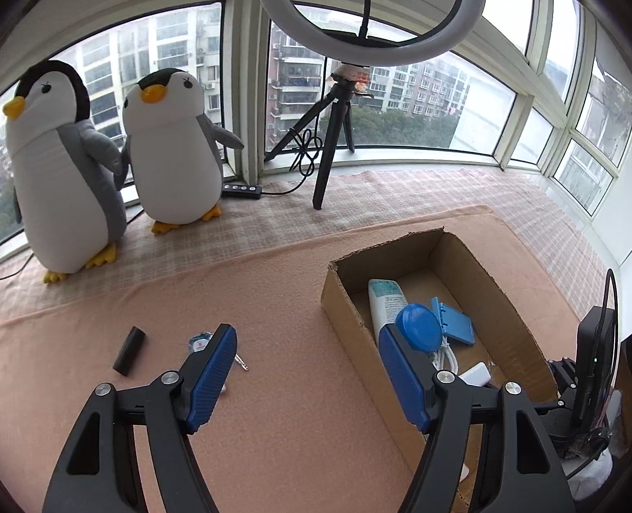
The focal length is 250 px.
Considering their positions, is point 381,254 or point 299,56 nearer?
point 381,254

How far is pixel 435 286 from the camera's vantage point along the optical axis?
281mm

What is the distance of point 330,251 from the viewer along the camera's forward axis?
30.7 centimetres

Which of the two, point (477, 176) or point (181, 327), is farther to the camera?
point (477, 176)

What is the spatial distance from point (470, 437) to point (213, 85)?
551mm

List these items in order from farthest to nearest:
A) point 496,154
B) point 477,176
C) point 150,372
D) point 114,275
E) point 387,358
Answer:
point 496,154 → point 477,176 → point 114,275 → point 150,372 → point 387,358

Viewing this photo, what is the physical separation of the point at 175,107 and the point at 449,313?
368 mm

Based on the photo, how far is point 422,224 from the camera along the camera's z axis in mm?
368

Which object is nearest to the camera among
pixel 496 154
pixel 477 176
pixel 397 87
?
pixel 397 87

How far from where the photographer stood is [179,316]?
0.223 m

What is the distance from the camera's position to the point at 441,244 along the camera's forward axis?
27.4 cm

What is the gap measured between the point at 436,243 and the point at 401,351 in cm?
22.6

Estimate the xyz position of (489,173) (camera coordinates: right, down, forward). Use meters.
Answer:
(0.556, -0.267, 0.628)

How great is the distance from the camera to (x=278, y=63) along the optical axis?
1.009ft

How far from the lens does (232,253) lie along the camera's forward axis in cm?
29.1

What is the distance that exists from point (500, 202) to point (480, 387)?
0.622 metres

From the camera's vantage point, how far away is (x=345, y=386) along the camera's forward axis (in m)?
0.200

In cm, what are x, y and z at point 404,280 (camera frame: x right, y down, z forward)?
(10.4, 2.8, 28.2)

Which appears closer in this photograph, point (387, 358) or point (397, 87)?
point (387, 358)

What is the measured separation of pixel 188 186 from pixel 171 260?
0.094 m

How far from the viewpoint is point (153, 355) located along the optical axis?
190mm

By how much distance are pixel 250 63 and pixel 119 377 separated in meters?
0.389

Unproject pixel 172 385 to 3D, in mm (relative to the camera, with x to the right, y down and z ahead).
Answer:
(-47, 42, 64)
